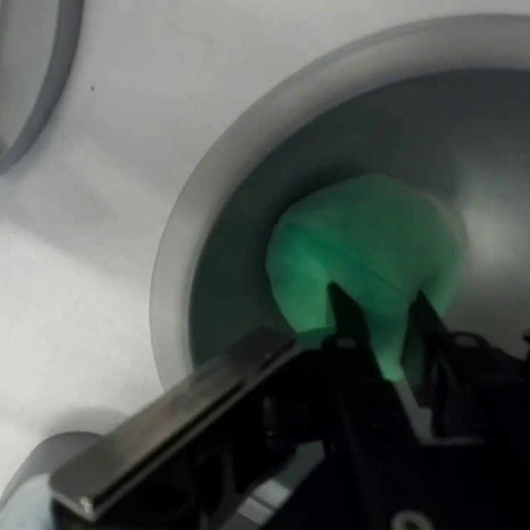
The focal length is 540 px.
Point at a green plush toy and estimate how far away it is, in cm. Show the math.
Position in the image: (370, 235)
Endpoints: (273, 228), (448, 304)
Size in the image = sqrt((448 - 273)^2 + (304 - 228)^2) = 191 px
Actual size: about 5.5 cm
Distance from the camera = focal length * actual size / size in the image = 540 * 5.5 / 191 = 15.5 cm
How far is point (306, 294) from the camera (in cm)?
15.6
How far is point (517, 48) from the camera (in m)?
0.124
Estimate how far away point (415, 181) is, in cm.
14.9
